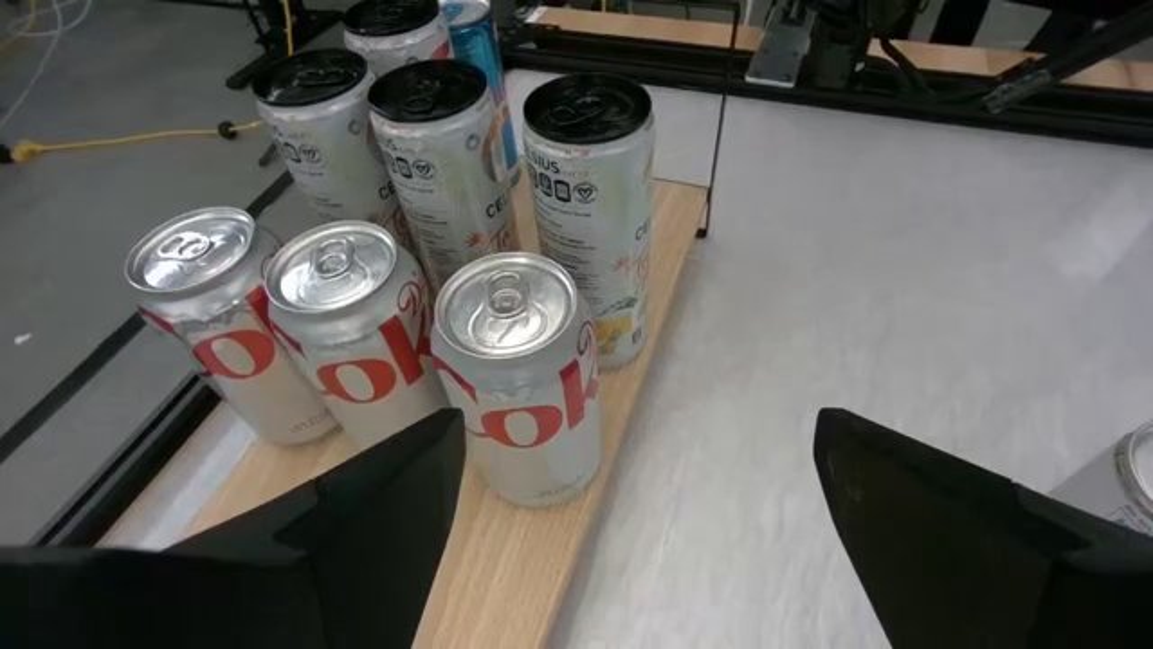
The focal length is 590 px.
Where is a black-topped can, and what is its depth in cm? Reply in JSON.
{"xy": [590, 134], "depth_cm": 23.3}
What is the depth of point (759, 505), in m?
0.335
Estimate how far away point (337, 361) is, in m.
0.234
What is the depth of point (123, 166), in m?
2.219
